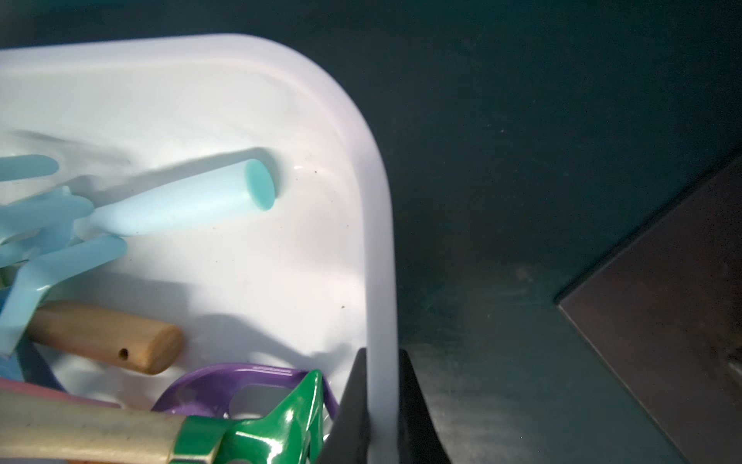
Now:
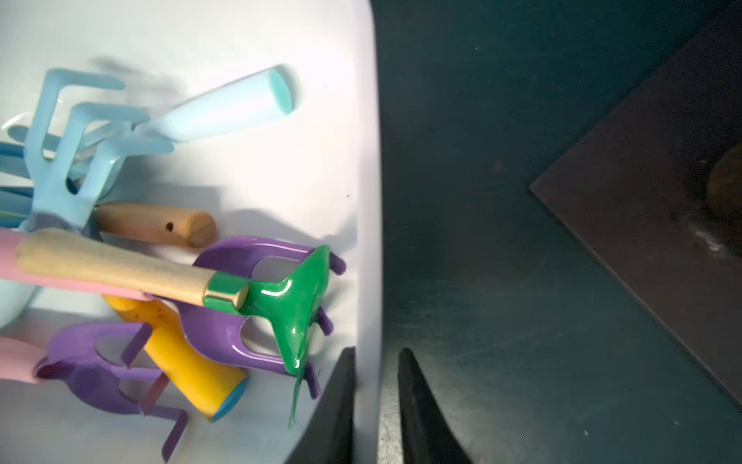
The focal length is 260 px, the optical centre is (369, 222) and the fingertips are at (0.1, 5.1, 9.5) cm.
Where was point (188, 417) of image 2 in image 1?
out of view
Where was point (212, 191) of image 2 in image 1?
[179, 289]
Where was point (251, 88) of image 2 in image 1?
[224, 183]
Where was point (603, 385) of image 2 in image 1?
out of view
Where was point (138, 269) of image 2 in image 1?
[81, 438]
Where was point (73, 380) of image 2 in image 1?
out of view
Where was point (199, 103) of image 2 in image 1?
[158, 192]
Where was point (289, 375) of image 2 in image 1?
out of view
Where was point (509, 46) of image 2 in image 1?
[540, 133]
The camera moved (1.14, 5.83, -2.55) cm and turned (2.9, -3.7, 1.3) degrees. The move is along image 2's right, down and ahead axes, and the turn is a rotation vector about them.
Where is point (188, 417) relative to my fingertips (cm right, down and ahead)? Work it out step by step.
Same point in image 1: out of view, so can't triangulate
Estimated depth ≈ 14.1 cm
Right of the camera ≈ -9.8 cm
Down from the camera ≈ 9.9 cm
Offset = (right, down, depth) - fingertips = (-9.8, 9.9, 14.1) - (0.1, 5.1, 9.5) = (-9.9, 4.8, 4.6) cm
Between the fingers? no
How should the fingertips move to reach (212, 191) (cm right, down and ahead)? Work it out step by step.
Same point in image 1: (179, 289)
Lens distortion: small
Without the rotation = (179, 289) rotated by (-2.9, 3.7, -1.3) degrees = (203, 304)
Parallax in y = 304 - 191 = 113 px
Pixels from centre = 304 - 222 = 82 px
Depth = (focal length * move down - pixels from centre * move ahead) / parallax = (260 * 5.83 - 82 * (-2.55)) / 113 = (1515.8 - (-209.1)) / 113 = 1724.9 / 113 = 15.3 cm
Right of the camera = (x - centre x) * depth / focal length = (212 - 369) * 15.3 / 260 = -9.2 cm
Down from the camera = (y - centre y) * depth / focal length = (191 - 222) * 15.3 / 260 = -1.8 cm
Offset = (right, down, depth) - fingertips = (-9.2, -1.8, 15.3) - (0.1, 5.1, 9.5) = (-9.3, -6.9, 5.8) cm
Between the fingers? no
